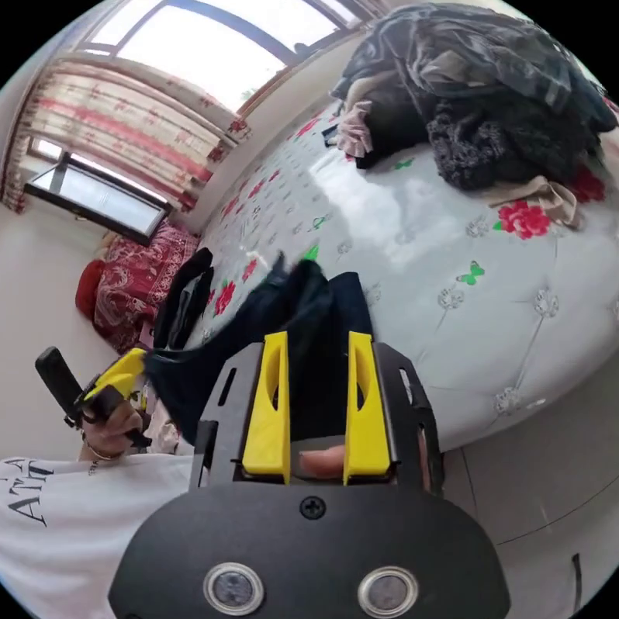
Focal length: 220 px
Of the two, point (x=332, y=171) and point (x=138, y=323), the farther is point (x=138, y=323).
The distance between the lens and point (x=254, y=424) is 7 centimeters.
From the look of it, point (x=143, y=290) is 126 centimeters from the camera.
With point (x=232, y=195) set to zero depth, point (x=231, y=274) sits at -83 centimeters.
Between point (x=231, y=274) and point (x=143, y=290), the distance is 94 centimeters.
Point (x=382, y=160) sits 47 centimeters from the camera.
